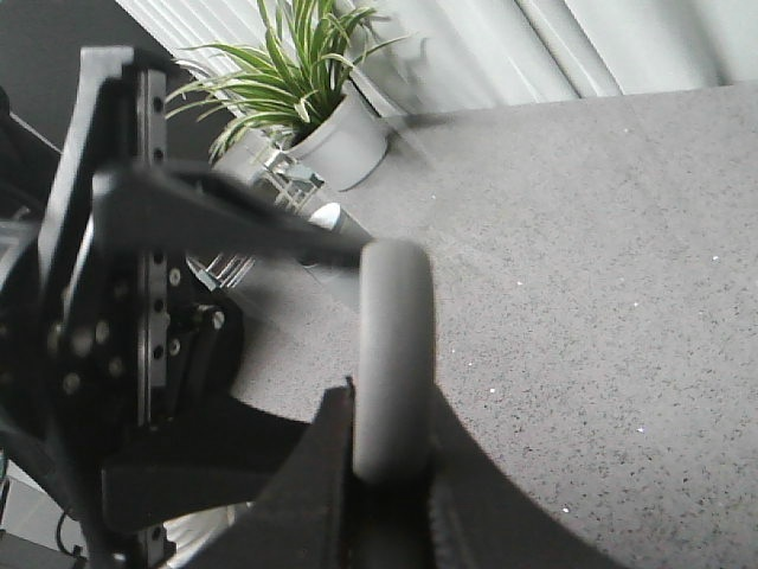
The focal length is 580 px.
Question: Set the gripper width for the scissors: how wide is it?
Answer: 11 mm

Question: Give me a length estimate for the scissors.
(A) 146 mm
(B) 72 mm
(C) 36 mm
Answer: C

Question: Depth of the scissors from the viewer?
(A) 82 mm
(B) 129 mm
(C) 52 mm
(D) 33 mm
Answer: A

